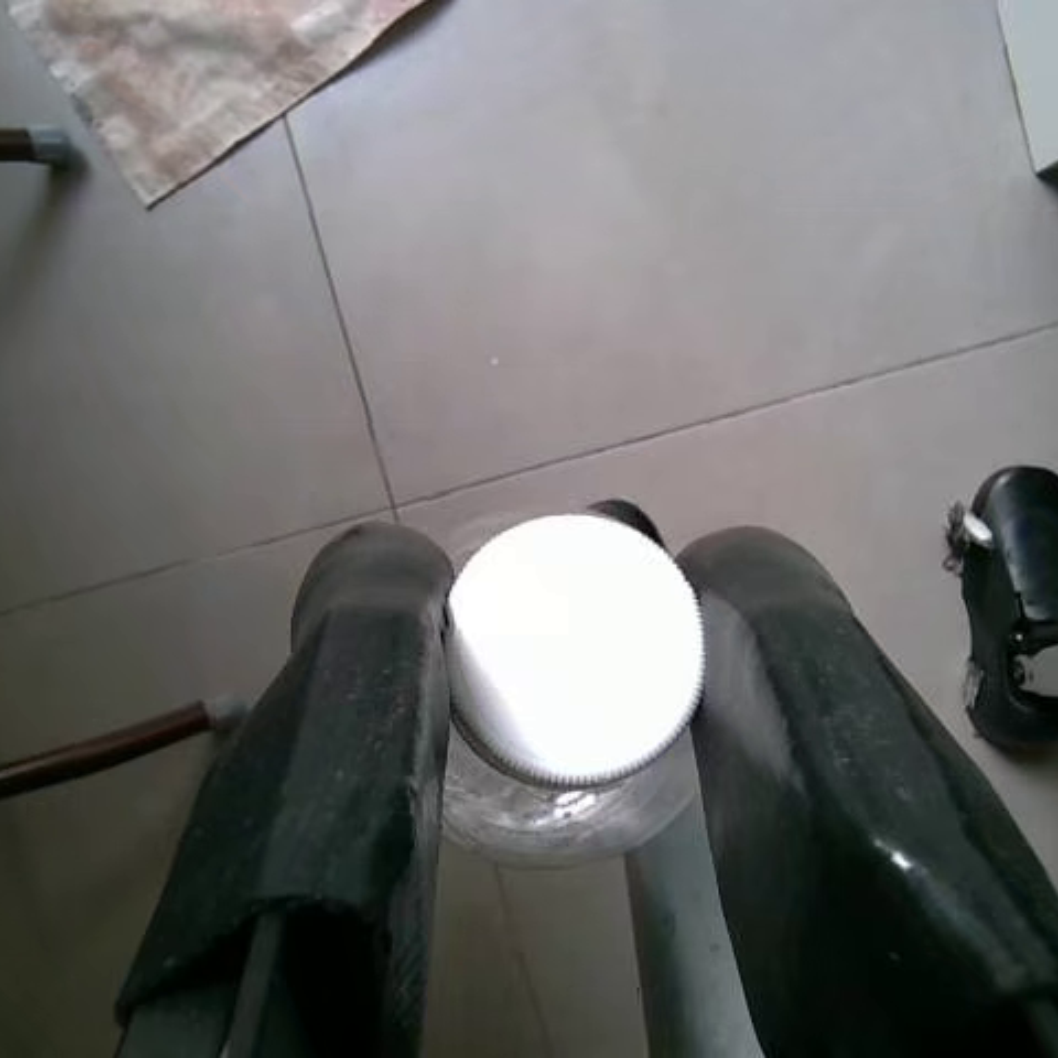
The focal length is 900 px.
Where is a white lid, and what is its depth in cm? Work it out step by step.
Pixel: (578, 629)
Edges: (576, 516), (576, 783)
Size in pixels = 783 - 516 = 267 px
True size: about 2.6 cm
Distance from the camera = focal length * true size / size in pixels = 900 * 2.6 / 267 = 8.8 cm
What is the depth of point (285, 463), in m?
0.657
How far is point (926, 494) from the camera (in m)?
0.634
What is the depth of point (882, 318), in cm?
62.6
